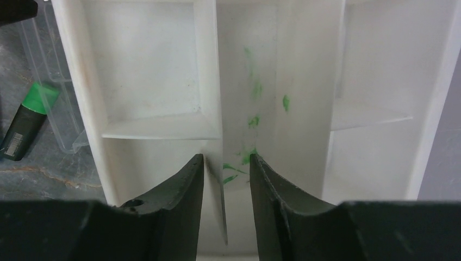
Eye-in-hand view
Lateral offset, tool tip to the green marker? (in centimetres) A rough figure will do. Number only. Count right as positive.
-24

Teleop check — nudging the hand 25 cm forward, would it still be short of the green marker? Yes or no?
no

